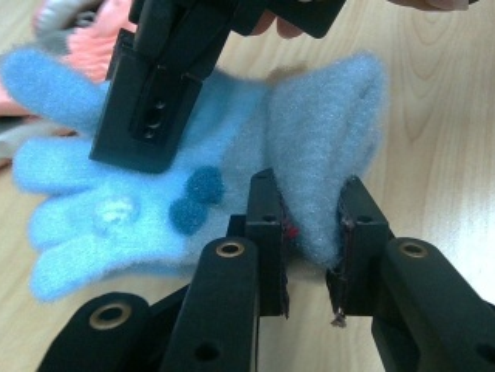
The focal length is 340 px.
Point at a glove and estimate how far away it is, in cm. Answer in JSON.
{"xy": [124, 220], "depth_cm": 9.7}
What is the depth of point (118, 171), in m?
0.119
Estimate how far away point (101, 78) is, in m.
0.209
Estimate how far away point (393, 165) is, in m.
0.179
